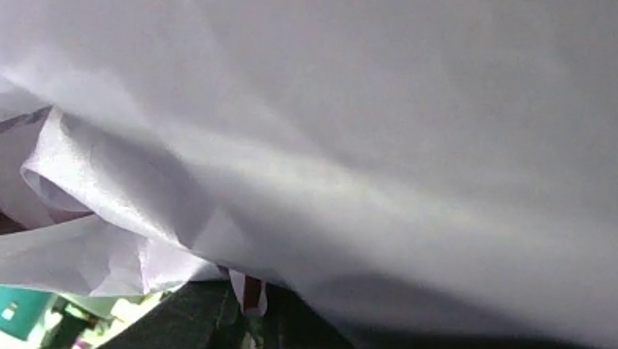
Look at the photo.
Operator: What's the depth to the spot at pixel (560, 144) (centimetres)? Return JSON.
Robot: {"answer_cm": 5.1}
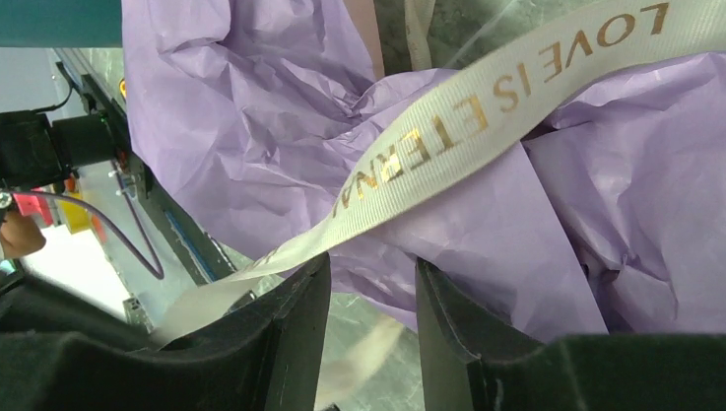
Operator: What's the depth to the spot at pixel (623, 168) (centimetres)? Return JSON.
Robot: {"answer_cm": 11.4}
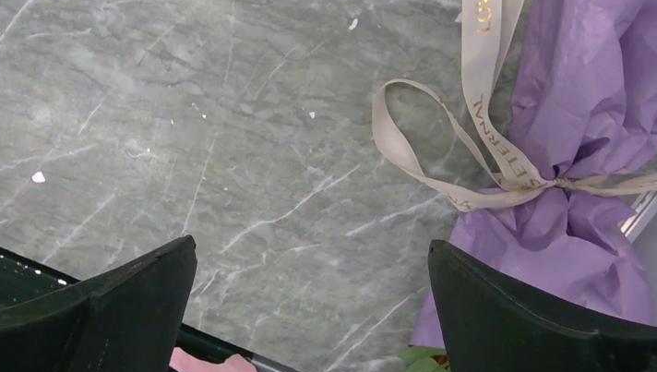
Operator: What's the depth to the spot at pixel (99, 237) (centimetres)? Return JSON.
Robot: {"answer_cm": 32.0}
